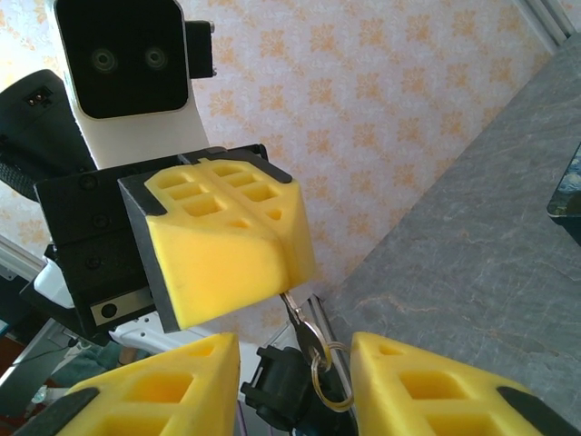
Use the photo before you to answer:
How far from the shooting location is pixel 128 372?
70mm

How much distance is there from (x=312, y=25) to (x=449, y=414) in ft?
2.305

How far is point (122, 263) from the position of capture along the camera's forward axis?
5.59 inches

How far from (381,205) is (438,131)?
193 mm

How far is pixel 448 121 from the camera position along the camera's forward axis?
28.80 inches

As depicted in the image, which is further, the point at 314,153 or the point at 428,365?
the point at 314,153

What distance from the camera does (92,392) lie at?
63mm

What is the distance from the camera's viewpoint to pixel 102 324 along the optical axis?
0.146 m

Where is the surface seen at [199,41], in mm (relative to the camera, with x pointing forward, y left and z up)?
(145, 39, 71)

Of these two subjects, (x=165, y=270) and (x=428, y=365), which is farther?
(x=165, y=270)

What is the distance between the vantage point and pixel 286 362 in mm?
444

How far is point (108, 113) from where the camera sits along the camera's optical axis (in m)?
0.135

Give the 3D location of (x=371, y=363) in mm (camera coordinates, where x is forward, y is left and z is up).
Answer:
(76, -17, -32)

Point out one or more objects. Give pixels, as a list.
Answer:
- key [295, 312]

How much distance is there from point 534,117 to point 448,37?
0.760ft

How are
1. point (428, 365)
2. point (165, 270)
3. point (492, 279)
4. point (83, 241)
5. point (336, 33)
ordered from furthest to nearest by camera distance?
point (336, 33)
point (492, 279)
point (83, 241)
point (165, 270)
point (428, 365)

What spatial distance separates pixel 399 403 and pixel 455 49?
789 mm

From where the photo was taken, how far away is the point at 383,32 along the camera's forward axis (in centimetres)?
66.9
